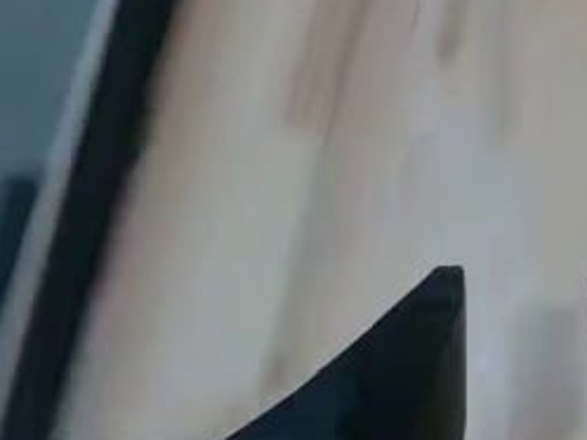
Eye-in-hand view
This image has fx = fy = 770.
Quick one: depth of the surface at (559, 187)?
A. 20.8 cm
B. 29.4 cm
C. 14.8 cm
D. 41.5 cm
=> B
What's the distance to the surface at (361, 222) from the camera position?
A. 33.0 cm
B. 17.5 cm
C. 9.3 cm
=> A
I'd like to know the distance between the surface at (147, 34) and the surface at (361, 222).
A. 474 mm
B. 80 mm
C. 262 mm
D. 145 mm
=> D
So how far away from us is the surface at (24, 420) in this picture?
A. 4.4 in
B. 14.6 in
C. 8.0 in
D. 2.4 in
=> B
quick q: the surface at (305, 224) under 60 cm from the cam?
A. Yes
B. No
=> A
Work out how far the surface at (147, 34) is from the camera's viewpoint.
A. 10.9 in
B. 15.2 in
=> B
